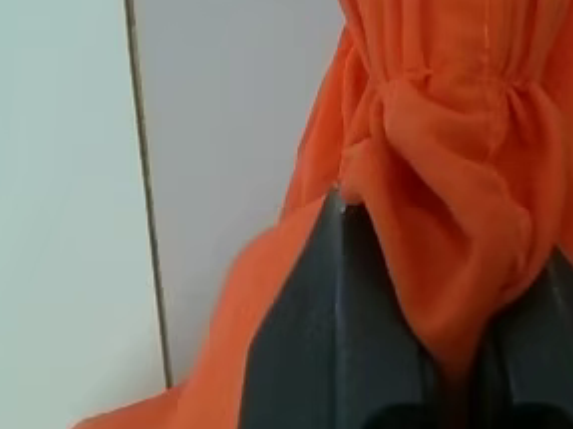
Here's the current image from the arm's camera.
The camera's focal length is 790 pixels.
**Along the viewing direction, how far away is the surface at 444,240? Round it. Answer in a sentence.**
The distance between the lens and the surface at 444,240 is 7 cm.

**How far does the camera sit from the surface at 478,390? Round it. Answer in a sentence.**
The surface at 478,390 lies at roughly 7 cm from the camera.

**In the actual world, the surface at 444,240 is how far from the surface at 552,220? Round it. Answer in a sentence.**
A string stretched from the surface at 444,240 to the surface at 552,220 would measure 1 cm.

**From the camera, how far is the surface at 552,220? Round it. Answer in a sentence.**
The surface at 552,220 lies at roughly 7 cm from the camera.

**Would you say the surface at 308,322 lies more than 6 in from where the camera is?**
nope

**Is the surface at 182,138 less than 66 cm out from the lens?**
yep

